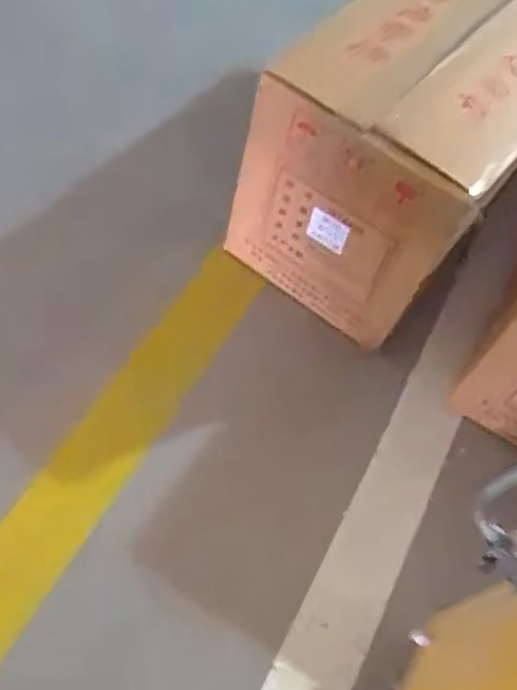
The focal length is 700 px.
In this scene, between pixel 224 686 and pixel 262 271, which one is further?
pixel 262 271

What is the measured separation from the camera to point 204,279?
1517mm

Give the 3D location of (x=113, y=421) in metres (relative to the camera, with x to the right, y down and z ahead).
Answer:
(-0.299, 0.155, 1.464)

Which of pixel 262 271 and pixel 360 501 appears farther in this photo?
pixel 262 271

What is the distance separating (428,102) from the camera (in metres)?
1.178

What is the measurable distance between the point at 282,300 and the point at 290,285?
79mm

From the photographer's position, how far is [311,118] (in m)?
1.210

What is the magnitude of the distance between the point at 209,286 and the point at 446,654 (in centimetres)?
83.2

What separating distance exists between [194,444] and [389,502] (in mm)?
410

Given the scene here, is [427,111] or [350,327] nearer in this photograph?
[427,111]

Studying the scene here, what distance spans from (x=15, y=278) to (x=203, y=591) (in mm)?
733

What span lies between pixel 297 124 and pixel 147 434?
69.0 cm

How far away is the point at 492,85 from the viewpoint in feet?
4.028

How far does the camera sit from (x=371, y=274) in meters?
1.395

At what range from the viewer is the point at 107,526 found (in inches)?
57.25

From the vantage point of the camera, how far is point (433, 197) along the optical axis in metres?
1.205

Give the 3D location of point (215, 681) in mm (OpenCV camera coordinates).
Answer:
(-73, 571, 1227)

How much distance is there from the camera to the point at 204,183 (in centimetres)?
160.5

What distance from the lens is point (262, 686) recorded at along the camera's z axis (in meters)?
1.203

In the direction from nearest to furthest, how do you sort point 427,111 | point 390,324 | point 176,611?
point 427,111 < point 176,611 < point 390,324

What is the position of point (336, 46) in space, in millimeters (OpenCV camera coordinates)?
(144, -553, 1280)

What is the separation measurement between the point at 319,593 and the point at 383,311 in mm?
565

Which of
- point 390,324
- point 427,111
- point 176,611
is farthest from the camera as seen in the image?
point 390,324
